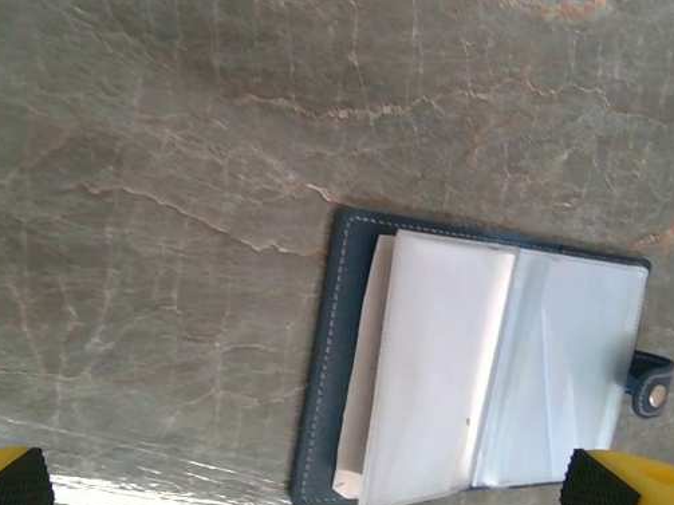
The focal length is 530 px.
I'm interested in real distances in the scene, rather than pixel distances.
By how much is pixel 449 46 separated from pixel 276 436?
0.144m

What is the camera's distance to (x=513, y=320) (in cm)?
20.2

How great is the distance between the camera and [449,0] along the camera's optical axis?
0.181 m

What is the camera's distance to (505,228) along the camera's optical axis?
206mm

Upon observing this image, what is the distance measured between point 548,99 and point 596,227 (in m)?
0.060

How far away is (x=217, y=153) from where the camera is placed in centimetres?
15.2

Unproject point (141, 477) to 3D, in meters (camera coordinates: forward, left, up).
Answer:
(0.153, 0.060, -0.069)

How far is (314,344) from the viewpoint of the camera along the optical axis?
17.4cm

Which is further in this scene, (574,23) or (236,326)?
(574,23)

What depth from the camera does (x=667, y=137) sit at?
24.2 centimetres

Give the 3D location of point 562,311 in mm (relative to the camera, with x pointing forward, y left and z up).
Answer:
(212, -88, -23)

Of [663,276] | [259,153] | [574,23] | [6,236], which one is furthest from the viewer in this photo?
[663,276]

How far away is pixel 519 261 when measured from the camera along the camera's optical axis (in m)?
0.201

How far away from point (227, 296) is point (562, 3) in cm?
16.3

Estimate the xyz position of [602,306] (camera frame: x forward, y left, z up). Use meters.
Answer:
(0.222, -0.108, -0.022)

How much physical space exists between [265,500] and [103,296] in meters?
0.089

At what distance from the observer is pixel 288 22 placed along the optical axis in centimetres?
15.7

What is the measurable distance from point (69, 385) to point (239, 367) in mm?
50

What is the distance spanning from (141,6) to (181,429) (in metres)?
0.121

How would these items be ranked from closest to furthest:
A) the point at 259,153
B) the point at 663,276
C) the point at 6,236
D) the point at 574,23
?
the point at 6,236 < the point at 259,153 < the point at 574,23 < the point at 663,276

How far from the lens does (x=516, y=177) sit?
8.09 inches

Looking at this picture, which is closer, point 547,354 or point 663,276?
point 547,354

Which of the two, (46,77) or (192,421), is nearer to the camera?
(46,77)
